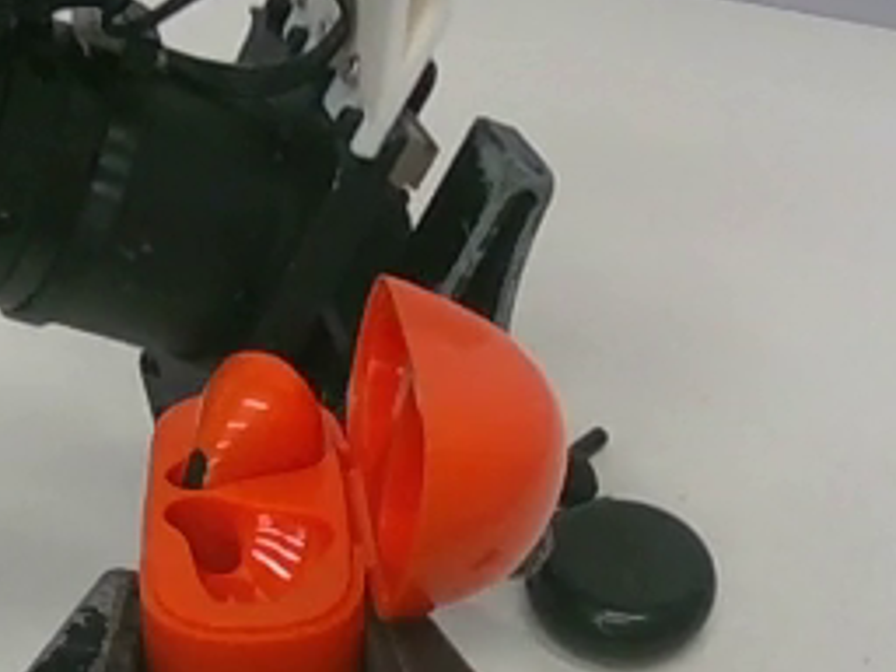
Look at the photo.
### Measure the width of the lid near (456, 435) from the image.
21 mm

